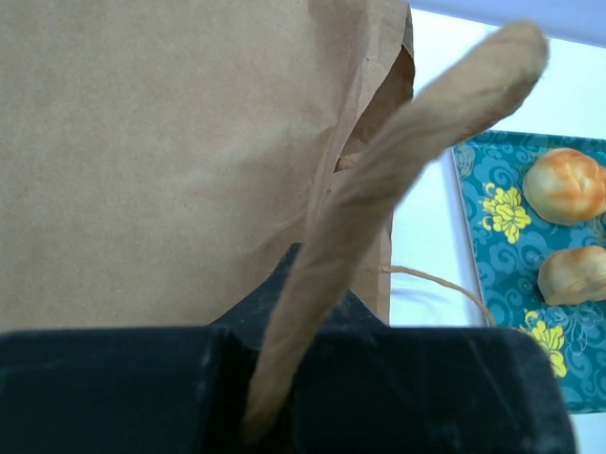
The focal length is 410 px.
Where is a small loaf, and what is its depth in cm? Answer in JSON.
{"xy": [567, 187], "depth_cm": 37.0}
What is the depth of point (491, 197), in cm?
40.1
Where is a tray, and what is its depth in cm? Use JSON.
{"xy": [600, 344], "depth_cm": 35.6}
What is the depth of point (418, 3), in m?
0.516
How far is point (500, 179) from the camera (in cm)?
41.4
